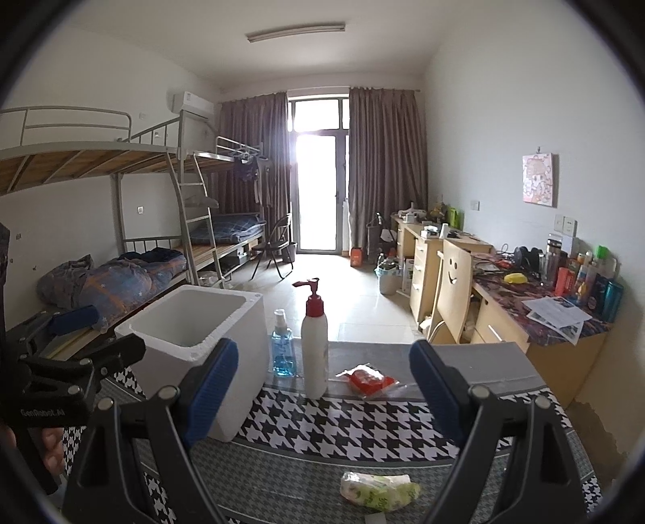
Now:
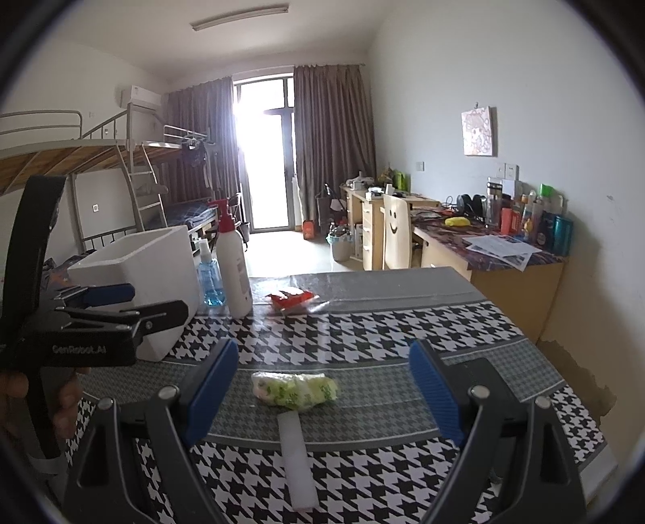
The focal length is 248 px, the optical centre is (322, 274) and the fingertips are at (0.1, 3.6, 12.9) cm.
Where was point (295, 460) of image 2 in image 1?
out of view
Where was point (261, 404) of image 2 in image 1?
[347, 503]
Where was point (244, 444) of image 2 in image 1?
out of view
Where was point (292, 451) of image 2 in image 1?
out of view
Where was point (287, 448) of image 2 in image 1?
out of view
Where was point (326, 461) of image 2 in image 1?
out of view
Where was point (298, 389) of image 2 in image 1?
[389, 495]
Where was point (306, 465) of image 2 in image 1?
out of view
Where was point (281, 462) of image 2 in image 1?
out of view
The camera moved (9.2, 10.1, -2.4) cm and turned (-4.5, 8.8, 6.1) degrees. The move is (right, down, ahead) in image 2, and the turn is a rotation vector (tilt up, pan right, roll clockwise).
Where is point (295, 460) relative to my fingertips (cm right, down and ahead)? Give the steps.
In image 1: out of view, so can't triangulate
Depth by eye: about 17.1 cm
Right of the camera: about -2.4 cm
Down from the camera: about 16.2 cm
Offset = (right, down, depth) - fingertips = (-2.4, 16.2, 17.1) - (0.1, 3.6, 12.9) = (-2.5, 12.6, 4.2) cm
Is that point where the fingertips would close? no
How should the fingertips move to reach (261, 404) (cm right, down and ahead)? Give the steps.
In image 1: (347, 503)
Lens distortion: too large to triangulate
Depth by eye: about 24.0 cm
Right of the camera: about -6.8 cm
Down from the camera: about 14.3 cm
Offset = (right, down, depth) - fingertips = (-6.8, 14.3, 24.0) - (0.1, 3.6, 12.9) = (-6.9, 10.7, 11.1) cm
Is that point where the fingertips would close? no
